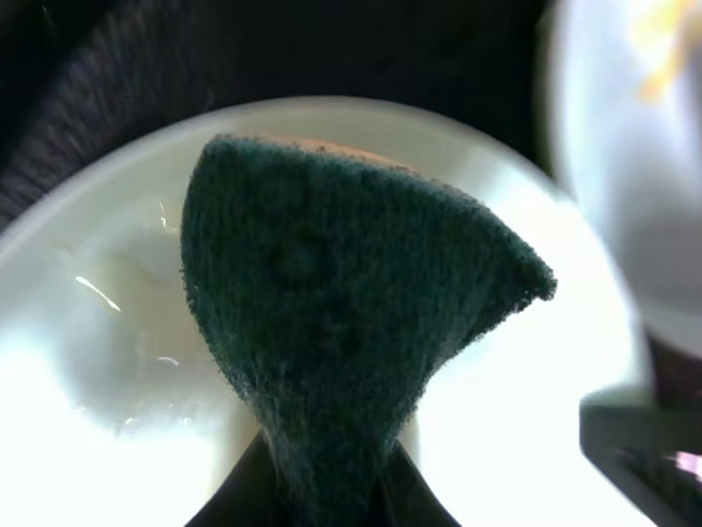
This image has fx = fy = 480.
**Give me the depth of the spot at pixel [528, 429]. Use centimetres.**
13.9 cm

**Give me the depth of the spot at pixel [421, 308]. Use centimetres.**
6.9 cm

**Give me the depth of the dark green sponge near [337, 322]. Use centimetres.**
6.6 cm

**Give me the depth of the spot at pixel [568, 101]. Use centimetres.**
13.6 cm

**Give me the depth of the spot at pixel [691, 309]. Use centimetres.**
16.2 cm

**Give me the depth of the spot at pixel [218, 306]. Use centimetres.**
6.9 cm

